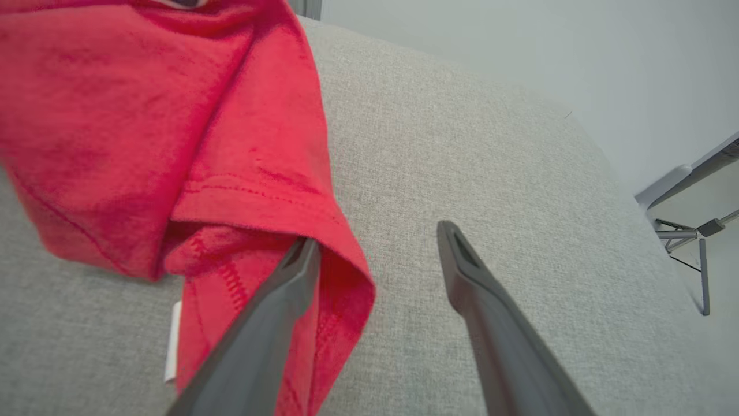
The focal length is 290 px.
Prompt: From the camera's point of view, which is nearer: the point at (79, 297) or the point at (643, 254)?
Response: point at (79, 297)

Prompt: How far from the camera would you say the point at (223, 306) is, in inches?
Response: 3.7

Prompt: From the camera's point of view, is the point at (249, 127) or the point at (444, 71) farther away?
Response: point at (444, 71)

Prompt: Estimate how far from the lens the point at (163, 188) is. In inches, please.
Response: 4.0

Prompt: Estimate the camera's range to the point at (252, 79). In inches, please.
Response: 4.8

